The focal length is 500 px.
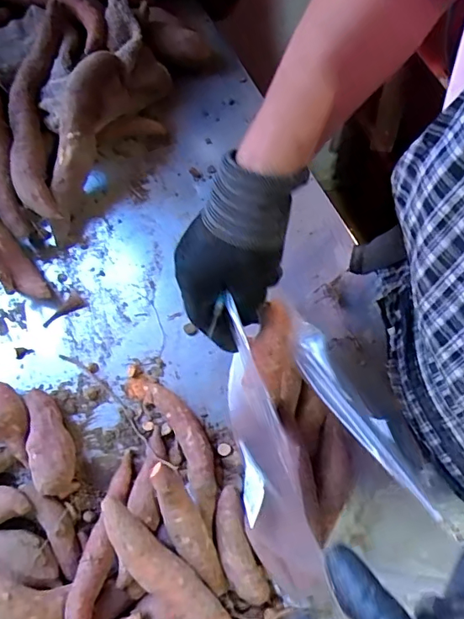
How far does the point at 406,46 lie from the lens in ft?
1.151

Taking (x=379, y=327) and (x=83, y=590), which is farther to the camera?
(x=379, y=327)

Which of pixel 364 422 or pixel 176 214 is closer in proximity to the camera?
pixel 364 422

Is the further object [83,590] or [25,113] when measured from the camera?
[25,113]

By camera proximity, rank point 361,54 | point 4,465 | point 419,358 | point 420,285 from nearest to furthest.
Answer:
1. point 420,285
2. point 361,54
3. point 419,358
4. point 4,465

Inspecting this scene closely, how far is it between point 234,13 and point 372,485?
0.624 metres

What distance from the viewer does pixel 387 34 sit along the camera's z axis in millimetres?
332

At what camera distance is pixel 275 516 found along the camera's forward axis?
15.42 inches

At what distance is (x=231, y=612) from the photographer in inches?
16.07

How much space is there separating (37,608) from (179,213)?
373 millimetres

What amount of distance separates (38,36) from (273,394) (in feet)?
1.444

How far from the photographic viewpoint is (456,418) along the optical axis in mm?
350

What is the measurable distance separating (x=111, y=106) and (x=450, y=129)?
15.55 inches

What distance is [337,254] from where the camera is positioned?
1.699 feet

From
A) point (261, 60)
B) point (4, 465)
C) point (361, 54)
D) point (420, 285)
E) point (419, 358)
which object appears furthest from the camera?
point (261, 60)

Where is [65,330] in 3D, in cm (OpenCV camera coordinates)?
(-16.7, 2.1, 50.9)

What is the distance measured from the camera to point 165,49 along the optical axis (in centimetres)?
54.8

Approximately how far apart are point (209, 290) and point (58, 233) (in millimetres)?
256

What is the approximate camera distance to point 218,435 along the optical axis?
1.542 feet

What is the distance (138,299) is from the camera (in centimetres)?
51.6

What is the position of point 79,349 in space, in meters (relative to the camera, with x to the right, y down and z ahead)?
(-0.151, 0.040, 0.504)

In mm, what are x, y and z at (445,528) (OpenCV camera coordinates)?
(186, 190, 434)

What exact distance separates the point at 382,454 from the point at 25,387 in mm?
345
